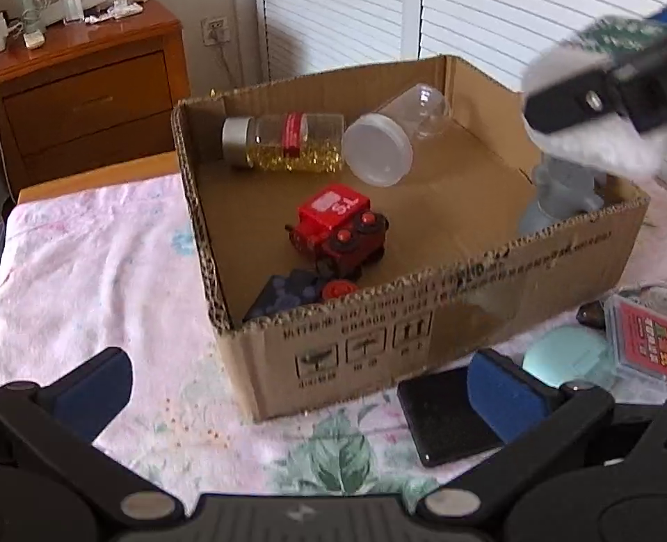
which one is more distant the cardboard box at x=444, y=320 or the red toy train at x=337, y=231
Answer:
the red toy train
Report the depth value at pixel x=257, y=257. A rough figure will do.
Answer:
13 in
Of pixel x=19, y=25 and pixel x=342, y=392, which lies nearer to the camera?
Answer:
pixel x=342, y=392
Identify the one closer to the camera: pixel x=62, y=259 or pixel x=140, y=358.
Answer:
pixel x=140, y=358
Using depth, how far is the cardboard box at x=444, y=320 from the red toy train at x=337, y=231? A rough figure will do.
Answer:
3 in
What's the depth to pixel x=215, y=154? A rough figure will do.
Answer:
16 in
At what distance from the camera does pixel x=373, y=428 appear? A rough figure will do.
Answer:
10 in
